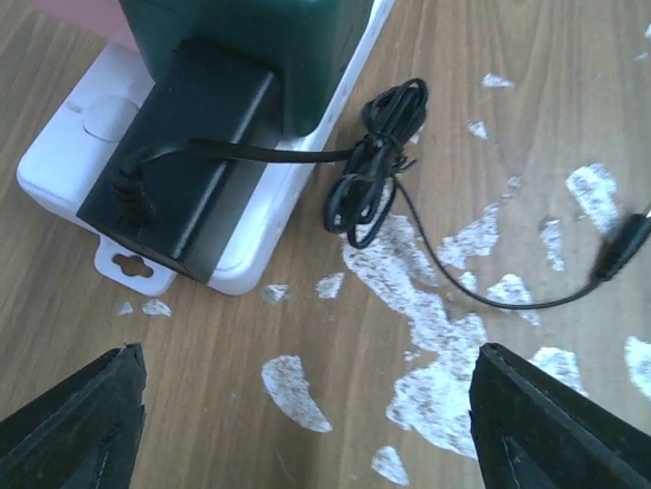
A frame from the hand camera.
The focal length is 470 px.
- Which side of the image would the white push button move toward on its way to the black plug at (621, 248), the left or the right?
(A) right (B) left
- A
- On the screen, to get to the white push button, which vertical direction does the black plug need to take?
(A) up (B) down
- A
